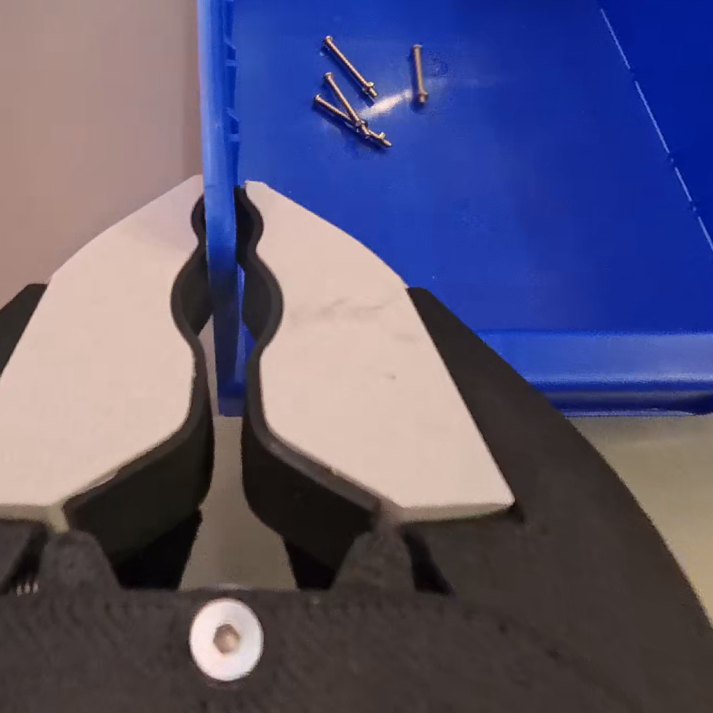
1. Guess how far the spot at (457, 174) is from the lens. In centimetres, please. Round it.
23
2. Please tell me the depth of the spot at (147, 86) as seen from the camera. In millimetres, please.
208
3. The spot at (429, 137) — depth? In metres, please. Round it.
0.24
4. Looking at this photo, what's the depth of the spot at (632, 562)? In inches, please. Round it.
3
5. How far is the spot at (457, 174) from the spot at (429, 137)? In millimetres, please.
20
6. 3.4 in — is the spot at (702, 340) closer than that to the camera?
no
